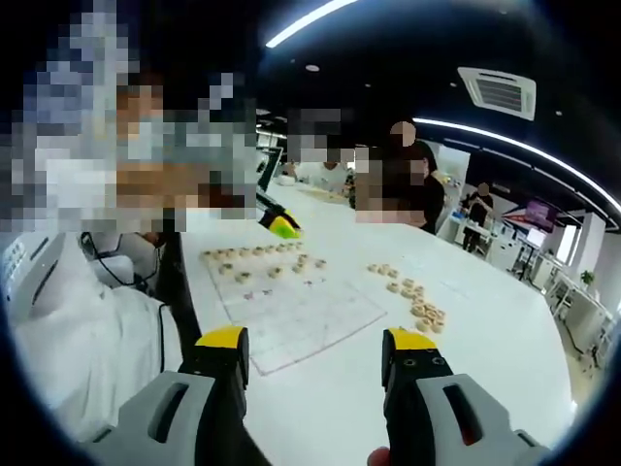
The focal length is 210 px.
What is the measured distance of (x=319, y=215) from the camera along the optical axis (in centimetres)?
90.6

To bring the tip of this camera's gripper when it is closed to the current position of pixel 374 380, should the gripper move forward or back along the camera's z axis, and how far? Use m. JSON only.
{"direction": "forward", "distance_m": 0.074}

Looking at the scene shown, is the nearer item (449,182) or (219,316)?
(219,316)

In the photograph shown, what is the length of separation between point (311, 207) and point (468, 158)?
4027 millimetres

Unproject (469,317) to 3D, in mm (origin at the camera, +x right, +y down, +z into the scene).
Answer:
(353, 191, 342)

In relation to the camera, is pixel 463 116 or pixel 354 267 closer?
pixel 354 267

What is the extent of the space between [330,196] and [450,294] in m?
1.14

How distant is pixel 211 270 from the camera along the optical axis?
0.35m

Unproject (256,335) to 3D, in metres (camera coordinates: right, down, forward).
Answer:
(-0.078, 0.134, 0.241)

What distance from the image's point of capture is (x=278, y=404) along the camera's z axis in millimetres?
155

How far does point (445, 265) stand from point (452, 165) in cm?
390.1

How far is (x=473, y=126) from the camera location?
8.599ft

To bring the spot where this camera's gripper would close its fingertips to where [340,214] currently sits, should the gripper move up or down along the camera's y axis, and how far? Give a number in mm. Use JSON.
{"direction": "up", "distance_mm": 157}

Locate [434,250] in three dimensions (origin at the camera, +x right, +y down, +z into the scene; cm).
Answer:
(50.6, 6.9, 76.5)

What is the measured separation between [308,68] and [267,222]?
3.60m

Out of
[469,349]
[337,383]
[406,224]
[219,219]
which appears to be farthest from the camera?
[406,224]

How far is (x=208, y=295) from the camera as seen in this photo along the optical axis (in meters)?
0.28

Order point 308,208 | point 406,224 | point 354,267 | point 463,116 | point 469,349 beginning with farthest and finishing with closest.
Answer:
point 463,116 > point 406,224 > point 308,208 > point 354,267 > point 469,349

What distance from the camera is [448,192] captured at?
3.38 metres

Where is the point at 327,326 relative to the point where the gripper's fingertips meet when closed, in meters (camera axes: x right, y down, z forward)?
(0.007, 0.083, 0.159)

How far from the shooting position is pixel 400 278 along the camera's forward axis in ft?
1.59

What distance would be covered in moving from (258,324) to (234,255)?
19.8cm

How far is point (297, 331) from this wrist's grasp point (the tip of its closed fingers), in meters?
0.17

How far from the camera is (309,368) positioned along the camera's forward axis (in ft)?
0.69

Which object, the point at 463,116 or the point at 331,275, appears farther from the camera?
the point at 463,116

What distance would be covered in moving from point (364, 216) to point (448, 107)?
10.688 feet

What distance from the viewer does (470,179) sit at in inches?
149.16
